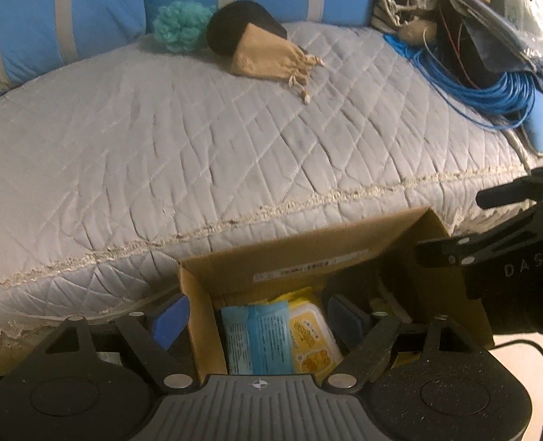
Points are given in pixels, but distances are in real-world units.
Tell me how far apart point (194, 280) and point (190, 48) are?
449 millimetres

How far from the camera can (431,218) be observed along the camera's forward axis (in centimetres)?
25.9

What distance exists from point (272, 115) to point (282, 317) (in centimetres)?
25.2

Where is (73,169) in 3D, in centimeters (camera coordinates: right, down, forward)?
(-24.6, -6.7, 27.9)

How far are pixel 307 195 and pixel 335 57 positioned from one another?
0.35 m

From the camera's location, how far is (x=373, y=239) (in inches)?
10.84

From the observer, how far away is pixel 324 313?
310 millimetres

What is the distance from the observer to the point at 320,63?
1.365 ft

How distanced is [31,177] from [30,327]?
209 mm

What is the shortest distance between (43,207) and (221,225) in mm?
226

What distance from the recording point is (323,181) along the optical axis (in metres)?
0.30

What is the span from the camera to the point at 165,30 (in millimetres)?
410

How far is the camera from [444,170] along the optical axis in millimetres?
344

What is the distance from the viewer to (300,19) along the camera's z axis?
1.844 feet

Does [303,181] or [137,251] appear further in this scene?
[303,181]

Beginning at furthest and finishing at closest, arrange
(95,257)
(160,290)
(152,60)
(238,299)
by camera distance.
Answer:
(152,60)
(238,299)
(160,290)
(95,257)

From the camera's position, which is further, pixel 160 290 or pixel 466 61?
pixel 466 61

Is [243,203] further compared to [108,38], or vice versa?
[108,38]

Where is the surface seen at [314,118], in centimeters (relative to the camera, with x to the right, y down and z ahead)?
(5.8, -13.6, 34.9)

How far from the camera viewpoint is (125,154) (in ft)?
0.96

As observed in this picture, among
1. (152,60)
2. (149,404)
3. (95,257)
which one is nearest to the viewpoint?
(149,404)

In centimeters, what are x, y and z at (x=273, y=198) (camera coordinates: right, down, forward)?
(0.2, -2.3, 28.7)

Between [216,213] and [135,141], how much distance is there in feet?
0.50
